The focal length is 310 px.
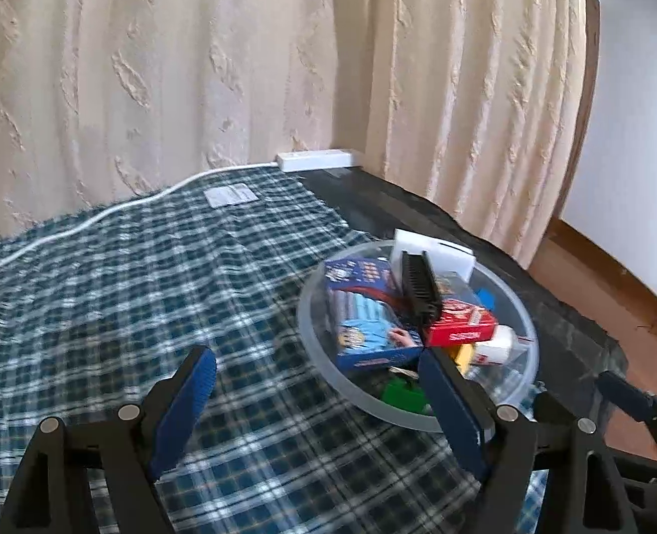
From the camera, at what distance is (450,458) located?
0.182 meters

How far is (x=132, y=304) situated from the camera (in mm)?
281

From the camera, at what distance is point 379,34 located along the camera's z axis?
1.495 ft

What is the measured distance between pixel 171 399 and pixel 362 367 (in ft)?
0.520

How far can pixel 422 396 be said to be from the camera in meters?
0.192

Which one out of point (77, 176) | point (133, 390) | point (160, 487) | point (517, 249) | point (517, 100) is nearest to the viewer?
point (160, 487)

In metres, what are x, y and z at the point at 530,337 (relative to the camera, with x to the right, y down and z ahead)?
(0.192, 0.066, 0.240)

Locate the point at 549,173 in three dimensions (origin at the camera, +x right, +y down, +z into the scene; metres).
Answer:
(0.997, -0.413, 1.074)

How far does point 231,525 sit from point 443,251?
0.959 ft

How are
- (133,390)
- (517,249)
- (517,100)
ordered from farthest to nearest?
(517,249) → (517,100) → (133,390)

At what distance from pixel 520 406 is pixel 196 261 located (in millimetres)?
378

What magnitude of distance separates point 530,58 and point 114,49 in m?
1.070

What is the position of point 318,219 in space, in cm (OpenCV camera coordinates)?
(-1.5, -7.0, 44.8)

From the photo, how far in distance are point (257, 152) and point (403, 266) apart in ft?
1.436

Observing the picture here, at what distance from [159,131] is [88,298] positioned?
1.044ft

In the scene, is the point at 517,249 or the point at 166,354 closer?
the point at 166,354

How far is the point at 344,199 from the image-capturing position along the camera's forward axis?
0.505 metres

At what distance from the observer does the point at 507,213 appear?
47.01 inches

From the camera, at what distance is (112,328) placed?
0.251 m

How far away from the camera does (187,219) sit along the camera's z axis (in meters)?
0.426

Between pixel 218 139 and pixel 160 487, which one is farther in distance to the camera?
pixel 218 139

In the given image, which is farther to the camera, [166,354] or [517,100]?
[517,100]

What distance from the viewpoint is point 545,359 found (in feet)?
0.828
